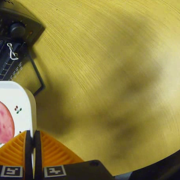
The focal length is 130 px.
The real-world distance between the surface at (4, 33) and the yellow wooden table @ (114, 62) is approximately 232 millimeters.
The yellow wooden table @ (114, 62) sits 229 millimeters from the camera.
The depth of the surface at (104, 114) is 250 millimeters.
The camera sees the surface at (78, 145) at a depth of 281 millimeters.
